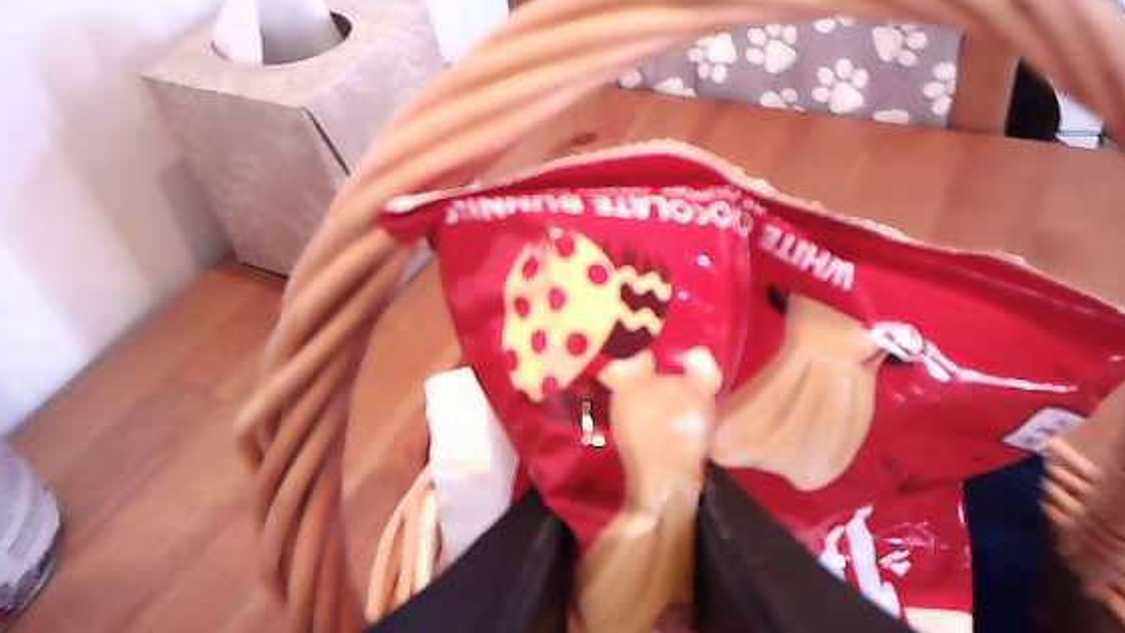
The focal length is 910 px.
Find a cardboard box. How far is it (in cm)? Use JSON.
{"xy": [272, 139], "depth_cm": 42.4}
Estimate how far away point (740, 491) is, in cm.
11.6
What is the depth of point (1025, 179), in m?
0.474
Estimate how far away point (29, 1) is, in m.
0.409
